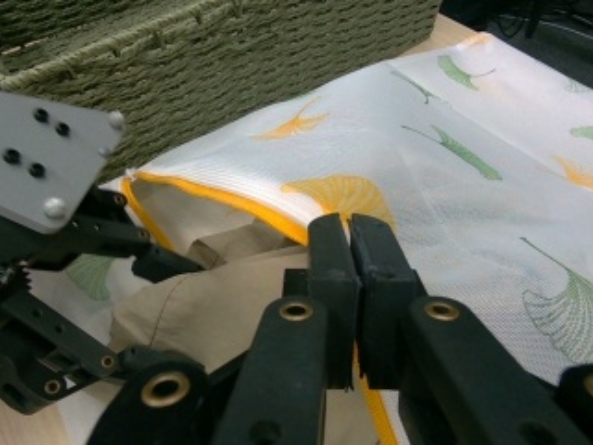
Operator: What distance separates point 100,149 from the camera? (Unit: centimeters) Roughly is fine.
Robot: It's roughly 14 cm from the lens.
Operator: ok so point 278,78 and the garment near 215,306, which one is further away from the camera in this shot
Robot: Looks like point 278,78.
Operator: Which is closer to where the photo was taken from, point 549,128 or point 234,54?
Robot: It looks like point 234,54 is nearer.
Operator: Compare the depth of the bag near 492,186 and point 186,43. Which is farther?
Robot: It's the bag near 492,186.
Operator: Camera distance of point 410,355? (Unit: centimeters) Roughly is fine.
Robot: About 7 cm.
